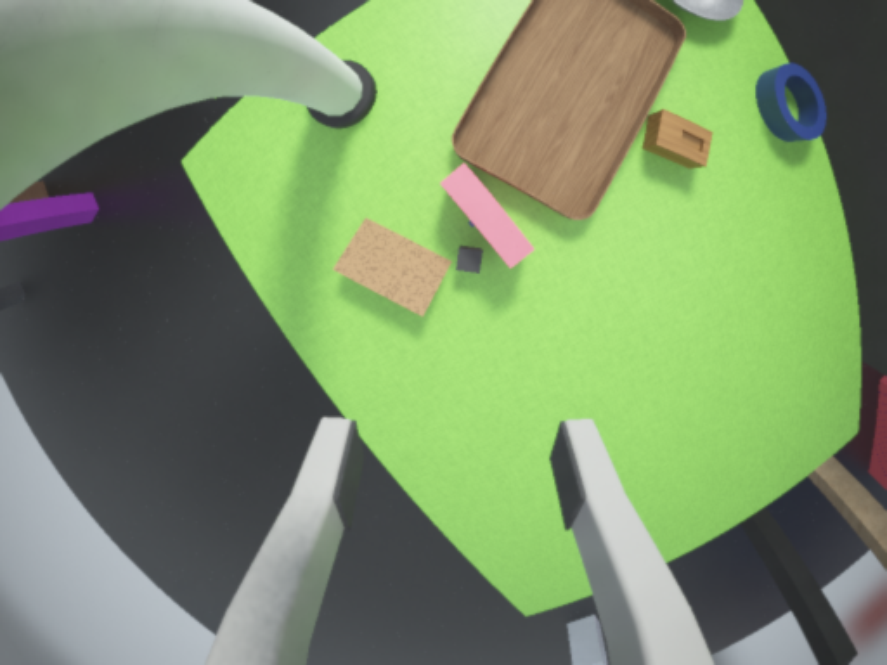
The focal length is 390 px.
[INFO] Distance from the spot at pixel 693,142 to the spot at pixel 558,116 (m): 0.170
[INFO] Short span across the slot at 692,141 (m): 0.017
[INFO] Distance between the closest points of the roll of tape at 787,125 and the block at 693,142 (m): 0.133
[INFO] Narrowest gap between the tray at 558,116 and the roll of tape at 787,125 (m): 0.140
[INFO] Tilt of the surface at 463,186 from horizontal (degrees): 0
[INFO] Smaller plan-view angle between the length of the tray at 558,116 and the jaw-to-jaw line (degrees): 63
